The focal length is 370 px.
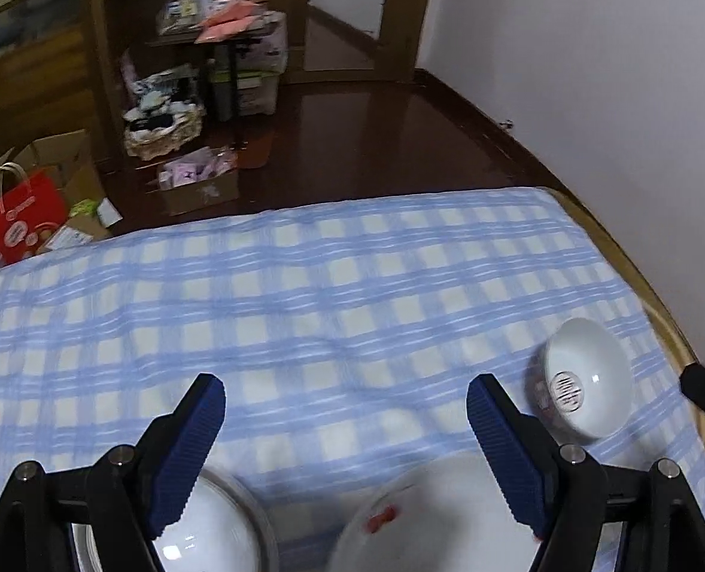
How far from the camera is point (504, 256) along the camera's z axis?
410mm

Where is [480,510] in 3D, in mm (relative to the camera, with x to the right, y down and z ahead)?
(97, 171, 231)

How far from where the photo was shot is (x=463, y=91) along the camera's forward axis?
5.385 feet

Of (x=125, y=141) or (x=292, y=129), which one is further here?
(x=292, y=129)

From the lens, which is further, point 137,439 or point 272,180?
point 272,180

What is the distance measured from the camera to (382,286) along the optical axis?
14.64 inches

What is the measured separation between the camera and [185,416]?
8.5cm

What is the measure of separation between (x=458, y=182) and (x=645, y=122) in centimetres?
76.6

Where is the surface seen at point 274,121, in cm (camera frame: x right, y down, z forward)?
(-33.3, -71.1, 145.6)

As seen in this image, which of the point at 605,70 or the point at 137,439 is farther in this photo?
the point at 605,70

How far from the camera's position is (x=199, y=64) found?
119.3 cm

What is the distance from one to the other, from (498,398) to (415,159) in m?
1.429

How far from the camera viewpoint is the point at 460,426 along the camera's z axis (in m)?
0.284

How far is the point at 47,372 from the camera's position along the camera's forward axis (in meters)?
0.268

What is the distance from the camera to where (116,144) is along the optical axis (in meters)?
1.043

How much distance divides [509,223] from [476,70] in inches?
58.33

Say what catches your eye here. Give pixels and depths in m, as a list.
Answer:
- blue checked cloth (328, 310): 0.352 m
- rimmed bowl (215, 555): 0.174 m

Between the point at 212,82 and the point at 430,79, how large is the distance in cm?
122.6
